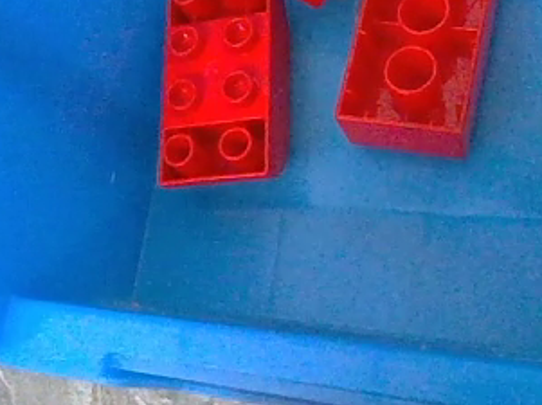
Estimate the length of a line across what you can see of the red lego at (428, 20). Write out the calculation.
Physical size ≈ 3.2 cm
Opposite edges: (363, 6), (488, 33)
Size in the image = √((488 - 363)² + (33 - 6)²) = 128 px
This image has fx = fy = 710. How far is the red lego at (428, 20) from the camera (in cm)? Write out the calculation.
Distance from the camera = focal length × physical size / size in the image = 710 × 3.2 / 128 = 17.8 cm
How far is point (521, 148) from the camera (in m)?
0.18
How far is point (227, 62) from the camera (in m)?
0.19
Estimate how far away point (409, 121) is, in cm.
17.7
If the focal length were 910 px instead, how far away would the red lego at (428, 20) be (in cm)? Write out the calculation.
Distance from the camera = focal length × physical size / size in the image = 910 × 3.2 / 128 = 22.8 cm
